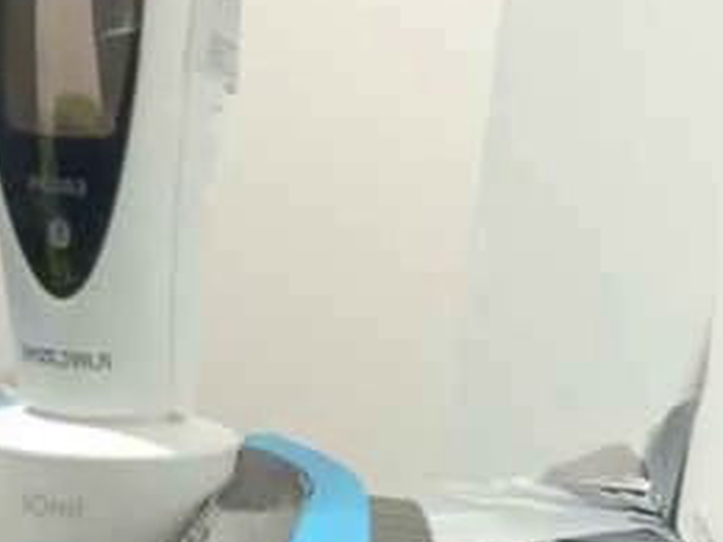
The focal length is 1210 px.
- depth check: the spot at (171, 501) vs the spot at (290, 37), which is farther
Reply in plain English.
- The spot at (290, 37), it's more distant.
- How far from the camera would you say the spot at (526, 245) is (inches)? Roughly is fine. Reply in plain English.
- I'd estimate 22in.
- What's the 3D distance the spot at (276, 115) to the spot at (218, 398) (inches)? Roughly is fine. Reply in plain English.
- Approximately 10in.
- Is the spot at (549, 510) nearer the camera than the spot at (276, 115), or is it the reverse? Reply in plain English.
- That's the spot at (549, 510).
- Estimate the distance between the camera and the spot at (218, 398). Answer in inches. Roughly is fine. Reply in plain English.
- Around 44in.
- If I drew a straight line from the spot at (171, 501) to the spot at (549, 510), how long would it be (inches)? Roughly is fine. Reply in plain English.
- They're about 9in apart.
- The spot at (257, 212) is how far from the camera (inches)? Roughly is fine. Reply in plain English.
- I'd say 44in.
